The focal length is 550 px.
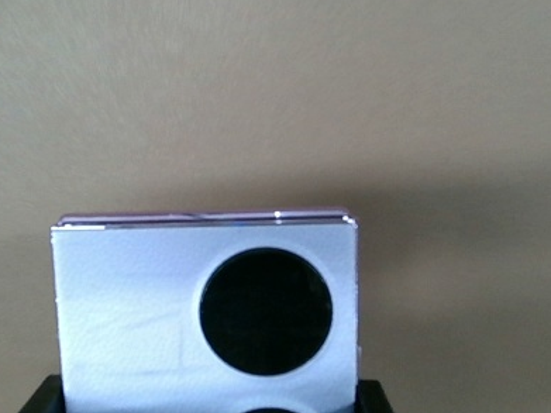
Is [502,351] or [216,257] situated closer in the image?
[216,257]

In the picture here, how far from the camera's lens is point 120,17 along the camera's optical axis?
177 mm

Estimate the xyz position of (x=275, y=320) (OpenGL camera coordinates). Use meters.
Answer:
(0.000, -0.028, -0.136)

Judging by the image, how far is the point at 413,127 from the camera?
0.616 ft

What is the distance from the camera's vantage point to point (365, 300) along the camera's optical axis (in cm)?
19.6

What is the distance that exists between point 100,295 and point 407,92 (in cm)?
11.9

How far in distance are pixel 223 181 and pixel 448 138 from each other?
79mm

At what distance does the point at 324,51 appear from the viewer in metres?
0.18

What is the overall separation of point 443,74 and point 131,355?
5.26 inches

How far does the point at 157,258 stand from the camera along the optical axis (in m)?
0.13

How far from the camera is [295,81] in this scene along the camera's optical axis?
183 millimetres

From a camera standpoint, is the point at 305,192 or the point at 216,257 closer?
the point at 216,257

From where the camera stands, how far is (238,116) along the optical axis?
184mm

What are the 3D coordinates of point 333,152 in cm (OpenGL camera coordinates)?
(2.0, 1.8, -18.7)

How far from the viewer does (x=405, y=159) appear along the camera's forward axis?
189mm

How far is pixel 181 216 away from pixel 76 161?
6.7cm

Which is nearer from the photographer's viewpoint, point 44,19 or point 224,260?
point 224,260

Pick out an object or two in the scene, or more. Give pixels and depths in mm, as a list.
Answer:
- lavender phone (206, 326): 135 mm
